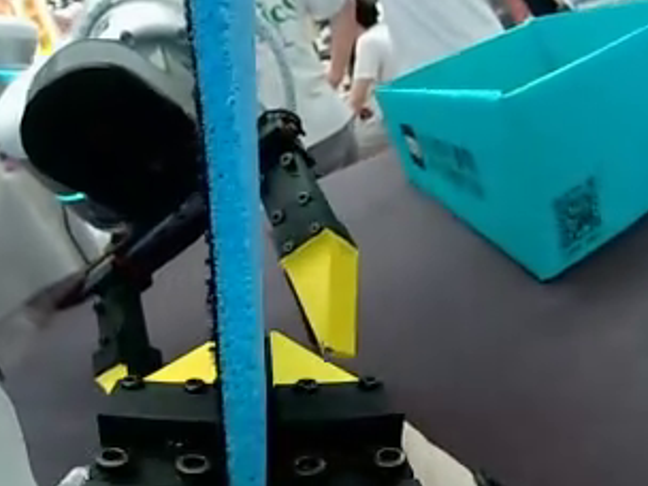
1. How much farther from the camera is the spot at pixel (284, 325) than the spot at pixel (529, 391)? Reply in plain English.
Seen from the camera, the spot at pixel (284, 325) lies further off than the spot at pixel (529, 391) by about 0.186 m.
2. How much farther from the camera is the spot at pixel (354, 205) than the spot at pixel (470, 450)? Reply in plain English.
Seen from the camera, the spot at pixel (354, 205) lies further off than the spot at pixel (470, 450) by about 0.425 m.
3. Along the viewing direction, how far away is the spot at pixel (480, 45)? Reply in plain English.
Looking through the camera, the spot at pixel (480, 45) is about 0.584 m away.
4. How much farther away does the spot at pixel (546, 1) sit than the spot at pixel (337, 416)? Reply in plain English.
Measured from the camera, the spot at pixel (546, 1) sits behind the spot at pixel (337, 416) by 3.264 m.
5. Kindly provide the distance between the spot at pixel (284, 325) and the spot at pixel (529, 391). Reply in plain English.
The distance of the spot at pixel (284, 325) from the spot at pixel (529, 391) is about 0.242 m.
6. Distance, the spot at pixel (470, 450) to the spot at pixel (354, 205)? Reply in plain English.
The estimated distance from the spot at pixel (354, 205) to the spot at pixel (470, 450) is 0.457 m.
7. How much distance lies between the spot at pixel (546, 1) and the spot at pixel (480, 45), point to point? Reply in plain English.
Measured point to point, the spot at pixel (546, 1) and the spot at pixel (480, 45) are 3.817 m apart.
